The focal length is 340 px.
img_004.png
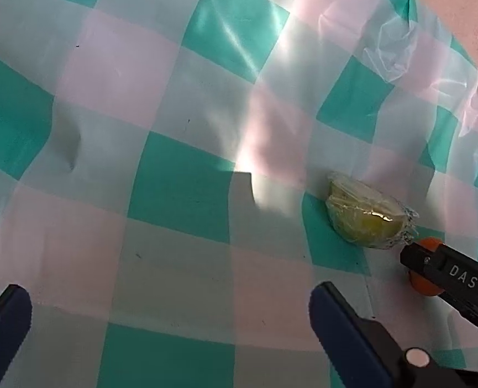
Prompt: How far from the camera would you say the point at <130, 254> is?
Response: Somewhere near 14.5 cm.

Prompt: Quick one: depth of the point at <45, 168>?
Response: Close to 14.4 cm.

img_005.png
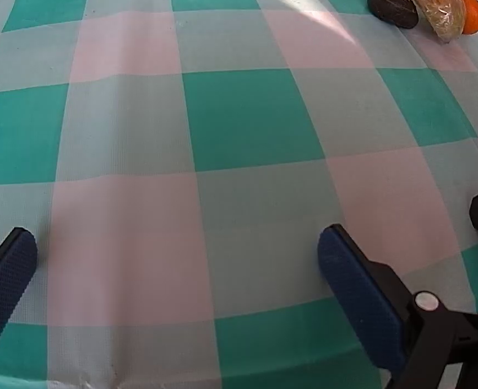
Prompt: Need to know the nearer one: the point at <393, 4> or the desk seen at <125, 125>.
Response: The nearer one is the desk seen at <125, 125>.

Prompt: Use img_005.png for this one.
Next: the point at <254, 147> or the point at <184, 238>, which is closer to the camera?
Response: Going with the point at <184, 238>.

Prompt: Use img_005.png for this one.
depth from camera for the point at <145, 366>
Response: 9.6 cm, roughly.

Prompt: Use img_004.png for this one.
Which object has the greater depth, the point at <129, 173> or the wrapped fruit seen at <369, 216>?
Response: The wrapped fruit seen at <369, 216> is further.

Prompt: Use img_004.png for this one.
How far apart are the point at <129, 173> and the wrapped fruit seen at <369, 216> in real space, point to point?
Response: It's about 14.3 cm.

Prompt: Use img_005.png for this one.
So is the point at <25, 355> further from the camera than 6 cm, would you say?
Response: yes

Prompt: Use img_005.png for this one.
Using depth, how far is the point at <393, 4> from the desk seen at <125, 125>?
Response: About 19.5 cm.

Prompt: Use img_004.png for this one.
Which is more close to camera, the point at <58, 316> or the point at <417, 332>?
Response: That would be the point at <58, 316>.

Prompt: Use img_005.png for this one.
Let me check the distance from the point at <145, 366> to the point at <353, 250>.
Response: Roughly 7.3 cm.

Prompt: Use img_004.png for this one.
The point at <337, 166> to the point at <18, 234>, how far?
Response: It comes to 21.5 cm.

